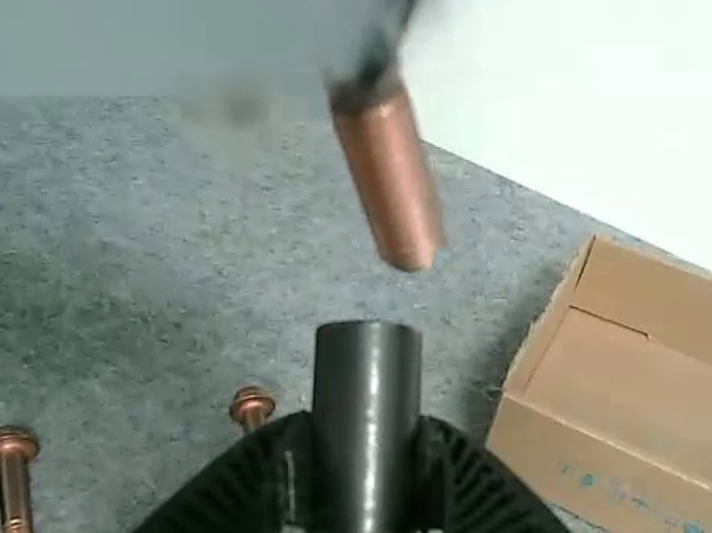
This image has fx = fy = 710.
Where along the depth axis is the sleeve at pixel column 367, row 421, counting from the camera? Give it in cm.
11.1cm.
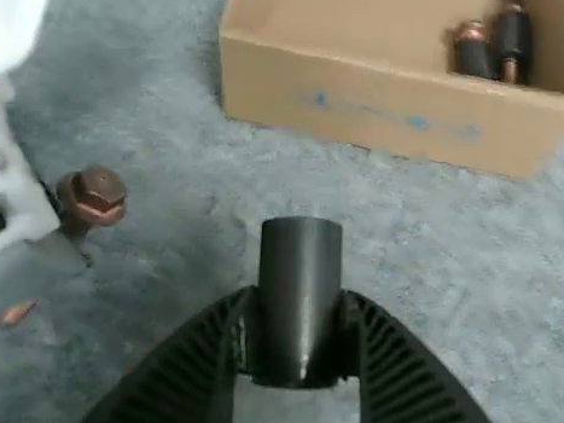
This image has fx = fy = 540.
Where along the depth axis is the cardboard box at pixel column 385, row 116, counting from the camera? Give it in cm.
23.8cm.
